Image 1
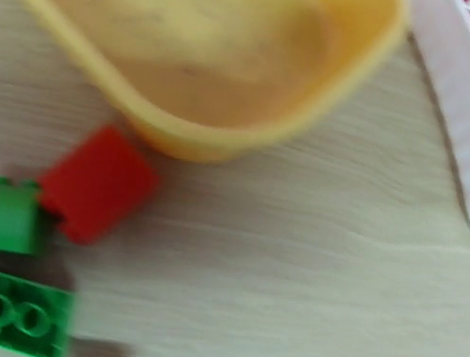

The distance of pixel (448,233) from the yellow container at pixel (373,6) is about 142 mm.
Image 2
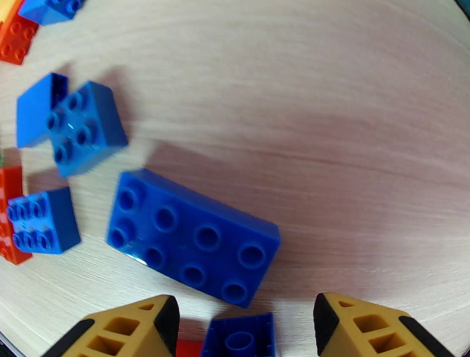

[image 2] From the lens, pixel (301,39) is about 90 mm away.
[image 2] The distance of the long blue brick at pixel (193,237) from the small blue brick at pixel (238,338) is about 53 mm.
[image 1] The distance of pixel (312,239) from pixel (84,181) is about 114 mm.
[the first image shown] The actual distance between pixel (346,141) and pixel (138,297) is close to 137 mm.
